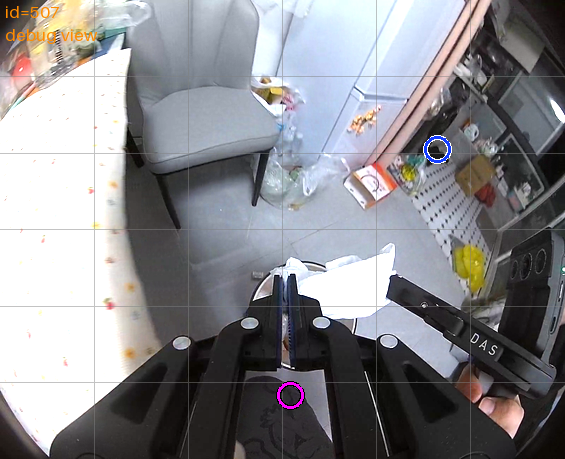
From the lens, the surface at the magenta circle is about 270 millimeters away.
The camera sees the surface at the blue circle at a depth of 1830 millimeters.
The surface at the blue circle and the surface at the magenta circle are 2561 millimeters apart.
